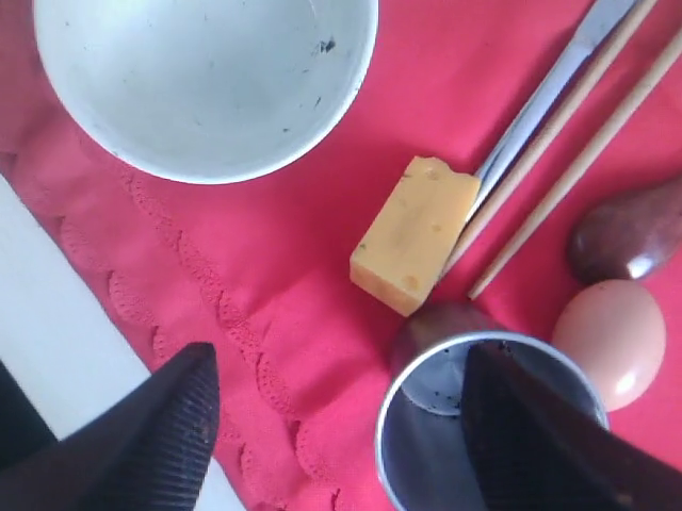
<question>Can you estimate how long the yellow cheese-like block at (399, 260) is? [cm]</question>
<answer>Somewhere around 6.7 centimetres.</answer>
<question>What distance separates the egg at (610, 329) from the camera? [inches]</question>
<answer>Looks like 8.5 inches.</answer>
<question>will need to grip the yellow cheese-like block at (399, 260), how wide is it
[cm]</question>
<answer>Best guess: 3.3 centimetres.</answer>
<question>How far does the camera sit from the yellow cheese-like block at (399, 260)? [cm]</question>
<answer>20.9 centimetres or so.</answer>
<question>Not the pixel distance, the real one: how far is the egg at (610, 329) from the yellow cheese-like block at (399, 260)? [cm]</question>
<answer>They're about 9.1 centimetres apart.</answer>
